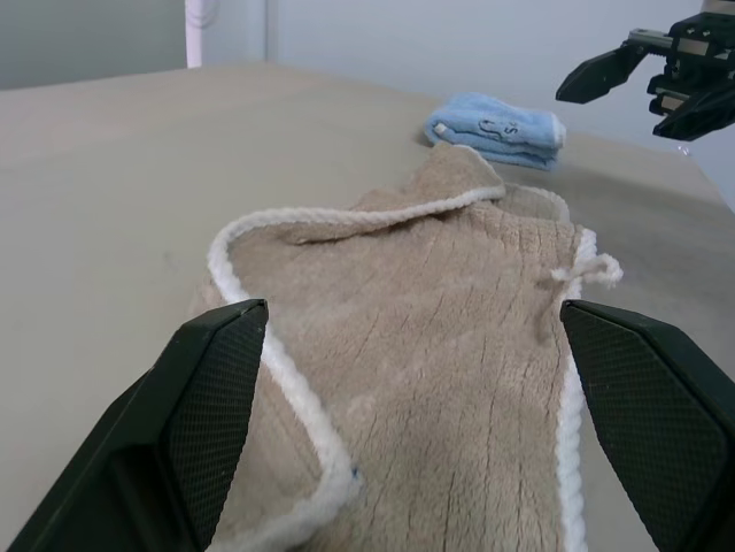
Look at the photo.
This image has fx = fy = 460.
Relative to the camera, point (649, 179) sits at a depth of 19.5 in.
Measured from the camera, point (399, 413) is 6.7 in away.
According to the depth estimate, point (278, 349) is 7.2 in from the camera.
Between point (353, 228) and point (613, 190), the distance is 12.6 in.
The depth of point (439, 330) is 8.4 in.
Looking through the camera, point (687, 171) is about 21.2 in away.
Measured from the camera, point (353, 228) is 10.7 in away.
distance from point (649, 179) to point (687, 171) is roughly 3.3 in
